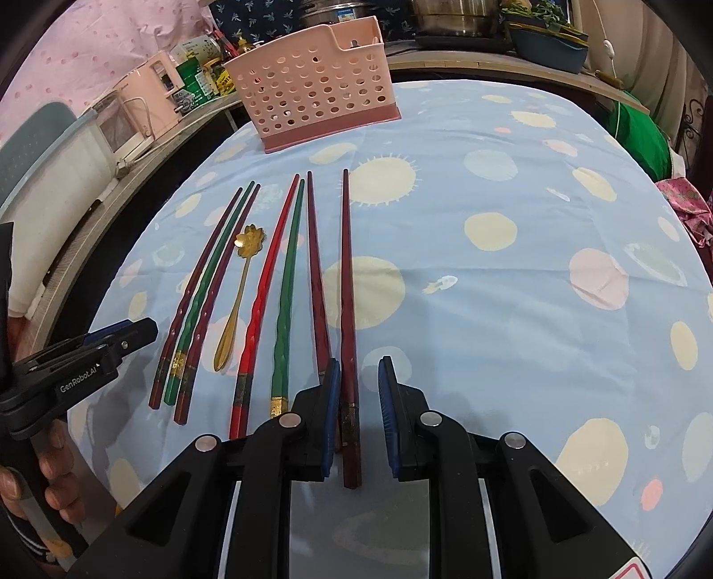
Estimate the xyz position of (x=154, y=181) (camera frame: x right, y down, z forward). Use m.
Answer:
(-0.485, -0.281, 0.480)

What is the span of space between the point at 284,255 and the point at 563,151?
0.286 meters

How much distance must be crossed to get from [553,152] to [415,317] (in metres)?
0.229

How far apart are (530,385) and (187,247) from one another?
306 mm

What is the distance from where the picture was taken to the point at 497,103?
0.279 meters

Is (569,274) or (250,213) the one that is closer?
(569,274)

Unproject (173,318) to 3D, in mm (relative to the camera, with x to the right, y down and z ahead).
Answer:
(-153, 16, 191)

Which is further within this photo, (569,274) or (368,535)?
(569,274)

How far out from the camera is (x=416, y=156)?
0.731 feet

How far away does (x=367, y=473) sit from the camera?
10.6 centimetres

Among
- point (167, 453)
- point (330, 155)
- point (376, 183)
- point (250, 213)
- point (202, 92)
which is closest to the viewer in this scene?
point (167, 453)

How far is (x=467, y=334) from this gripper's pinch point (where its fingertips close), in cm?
5.6

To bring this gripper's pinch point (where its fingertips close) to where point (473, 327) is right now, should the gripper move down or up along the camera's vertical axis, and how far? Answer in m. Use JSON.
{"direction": "up", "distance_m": 0.022}

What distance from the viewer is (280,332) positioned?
154 mm

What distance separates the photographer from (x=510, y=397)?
0.107m

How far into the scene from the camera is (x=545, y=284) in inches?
5.10

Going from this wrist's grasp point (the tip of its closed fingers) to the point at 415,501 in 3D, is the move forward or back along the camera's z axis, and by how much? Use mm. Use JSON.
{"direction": "back", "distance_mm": 36}

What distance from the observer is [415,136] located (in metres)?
0.245

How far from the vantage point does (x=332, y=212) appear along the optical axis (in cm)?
20.6

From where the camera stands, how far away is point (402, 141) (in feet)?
0.800

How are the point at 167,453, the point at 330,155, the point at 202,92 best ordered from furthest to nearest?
the point at 202,92, the point at 330,155, the point at 167,453

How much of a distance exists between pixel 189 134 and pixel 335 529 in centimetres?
62.4

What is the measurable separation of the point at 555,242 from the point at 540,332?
0.222ft

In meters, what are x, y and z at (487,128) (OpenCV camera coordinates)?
(0.140, -0.186, 0.234)

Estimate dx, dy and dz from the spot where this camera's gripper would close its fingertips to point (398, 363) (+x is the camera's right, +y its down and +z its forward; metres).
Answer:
(0.018, -0.005, 0.002)

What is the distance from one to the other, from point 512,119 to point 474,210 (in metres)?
0.199

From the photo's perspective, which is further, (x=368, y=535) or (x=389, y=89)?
(x=389, y=89)
